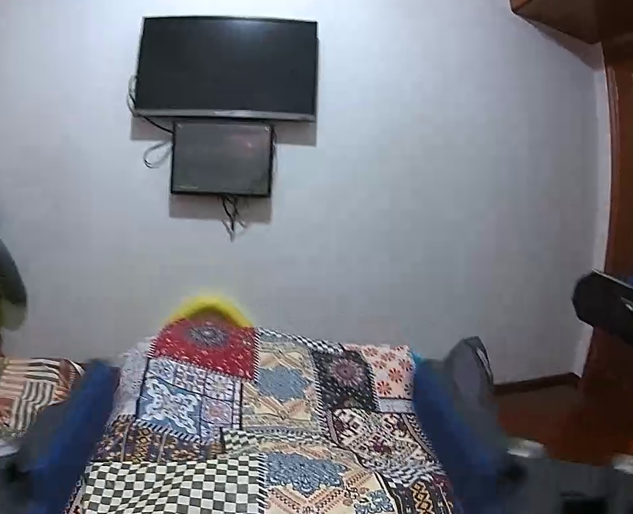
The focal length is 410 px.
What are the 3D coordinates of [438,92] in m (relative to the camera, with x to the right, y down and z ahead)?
(0.578, -0.744, 1.712)

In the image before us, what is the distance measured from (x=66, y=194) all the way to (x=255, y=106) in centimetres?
88.6

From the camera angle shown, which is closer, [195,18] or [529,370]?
[195,18]

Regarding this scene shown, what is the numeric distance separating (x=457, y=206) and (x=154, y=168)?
1.338 metres

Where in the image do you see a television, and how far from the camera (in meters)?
(227, 68), 1.477 meters

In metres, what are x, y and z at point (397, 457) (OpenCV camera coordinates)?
(0.166, 0.383, 0.714)

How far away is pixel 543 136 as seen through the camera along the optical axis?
184.3cm

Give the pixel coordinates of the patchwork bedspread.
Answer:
(262, 425)

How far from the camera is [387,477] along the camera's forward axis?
54.2 centimetres

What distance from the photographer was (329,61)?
1.609m

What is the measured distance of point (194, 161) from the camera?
4.929ft

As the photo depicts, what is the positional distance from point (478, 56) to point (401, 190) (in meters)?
0.817

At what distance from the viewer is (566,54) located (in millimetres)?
1824

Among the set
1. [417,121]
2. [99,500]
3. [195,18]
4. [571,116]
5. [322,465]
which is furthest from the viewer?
[571,116]

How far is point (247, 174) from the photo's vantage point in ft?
5.074

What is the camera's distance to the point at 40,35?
1.347m

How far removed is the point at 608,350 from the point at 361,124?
1.783 meters

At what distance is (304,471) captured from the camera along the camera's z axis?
0.523 metres

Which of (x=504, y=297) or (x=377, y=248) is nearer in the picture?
(x=377, y=248)
